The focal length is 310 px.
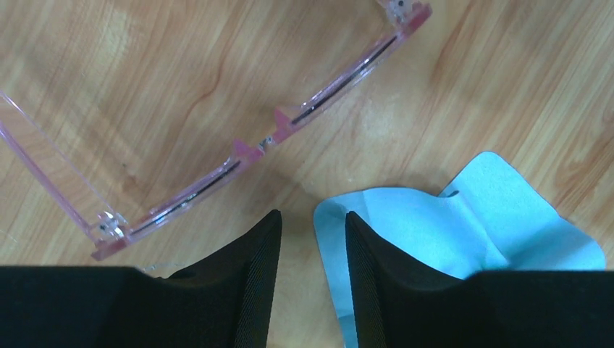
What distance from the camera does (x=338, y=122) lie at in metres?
0.147

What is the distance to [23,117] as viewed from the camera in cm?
13.6

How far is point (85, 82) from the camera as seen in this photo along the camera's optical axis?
135 mm

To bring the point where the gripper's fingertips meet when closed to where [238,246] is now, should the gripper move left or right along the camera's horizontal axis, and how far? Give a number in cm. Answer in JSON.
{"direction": "left", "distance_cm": 2.2}

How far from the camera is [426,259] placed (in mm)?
163

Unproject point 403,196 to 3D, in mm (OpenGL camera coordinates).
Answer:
(44, -10, -152)

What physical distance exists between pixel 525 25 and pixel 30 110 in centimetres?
22.8

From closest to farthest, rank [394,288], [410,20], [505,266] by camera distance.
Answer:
[394,288] → [410,20] → [505,266]

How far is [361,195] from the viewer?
0.153 metres

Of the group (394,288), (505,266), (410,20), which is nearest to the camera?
(394,288)

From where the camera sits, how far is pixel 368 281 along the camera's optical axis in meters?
0.081

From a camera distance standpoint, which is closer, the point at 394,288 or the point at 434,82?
the point at 394,288

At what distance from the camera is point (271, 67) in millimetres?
140

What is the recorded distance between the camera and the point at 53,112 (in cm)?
13.7

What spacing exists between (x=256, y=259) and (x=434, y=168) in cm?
10.5

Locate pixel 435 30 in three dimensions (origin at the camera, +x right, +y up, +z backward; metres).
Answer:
(0.056, 0.067, -0.142)

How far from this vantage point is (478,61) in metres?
0.147

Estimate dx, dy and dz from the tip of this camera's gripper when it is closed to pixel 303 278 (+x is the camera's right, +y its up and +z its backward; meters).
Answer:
(-0.004, -0.033, -0.011)

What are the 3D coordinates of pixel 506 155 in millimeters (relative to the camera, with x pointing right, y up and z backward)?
(98, 11, -156)

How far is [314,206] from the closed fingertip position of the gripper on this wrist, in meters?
0.006

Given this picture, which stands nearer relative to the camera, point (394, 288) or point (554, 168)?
point (394, 288)

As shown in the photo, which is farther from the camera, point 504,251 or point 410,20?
point 504,251

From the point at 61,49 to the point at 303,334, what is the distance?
176 mm

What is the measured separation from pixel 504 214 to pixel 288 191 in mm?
112

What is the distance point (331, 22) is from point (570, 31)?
0.376 ft

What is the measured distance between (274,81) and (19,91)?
0.110m

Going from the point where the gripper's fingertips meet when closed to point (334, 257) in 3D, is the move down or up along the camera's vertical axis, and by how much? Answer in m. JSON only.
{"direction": "down", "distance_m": 0.022}
